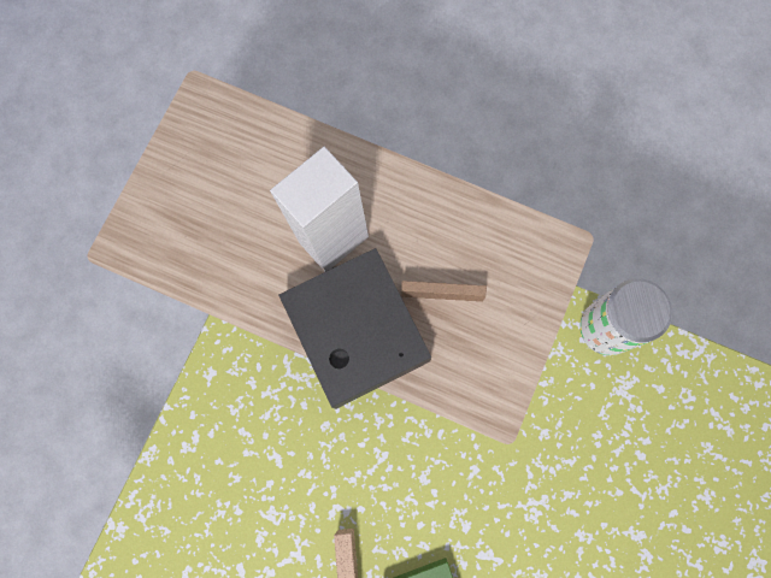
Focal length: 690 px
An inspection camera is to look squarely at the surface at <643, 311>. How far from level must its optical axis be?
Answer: 90 deg
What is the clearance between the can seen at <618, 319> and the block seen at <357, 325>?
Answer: 179 mm
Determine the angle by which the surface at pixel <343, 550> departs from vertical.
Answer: 90 deg
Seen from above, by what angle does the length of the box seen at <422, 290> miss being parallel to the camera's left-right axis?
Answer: 4 deg
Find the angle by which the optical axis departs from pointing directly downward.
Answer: 12 deg
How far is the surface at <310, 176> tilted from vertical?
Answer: 90 deg
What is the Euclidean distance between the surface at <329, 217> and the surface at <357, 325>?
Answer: 142 mm
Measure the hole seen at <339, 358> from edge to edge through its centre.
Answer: 22 mm
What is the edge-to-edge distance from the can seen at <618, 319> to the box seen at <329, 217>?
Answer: 270 mm
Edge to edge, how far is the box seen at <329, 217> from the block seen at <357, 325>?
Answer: 11 mm
